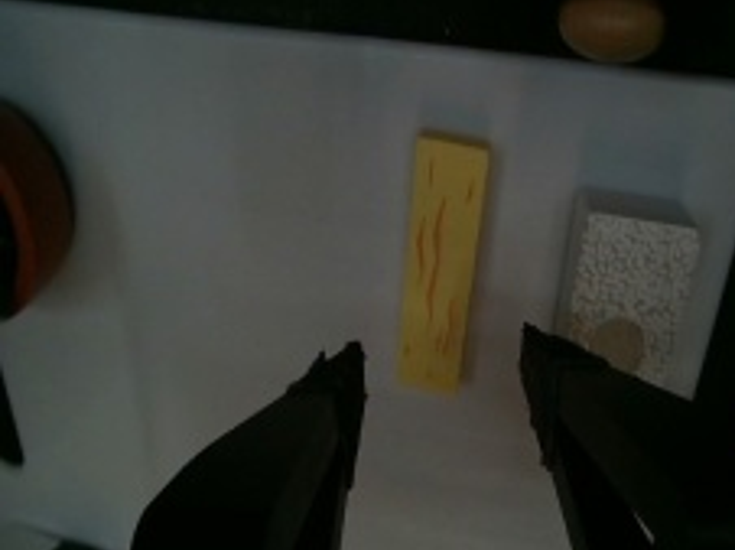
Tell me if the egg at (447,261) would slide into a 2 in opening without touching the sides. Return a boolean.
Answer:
true
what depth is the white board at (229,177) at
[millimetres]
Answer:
around 207 mm
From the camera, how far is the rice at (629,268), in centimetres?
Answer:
around 17.0 cm
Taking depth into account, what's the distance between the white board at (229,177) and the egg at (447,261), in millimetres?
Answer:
around 93 mm
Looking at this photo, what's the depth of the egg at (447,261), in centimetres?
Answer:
around 19.3 cm
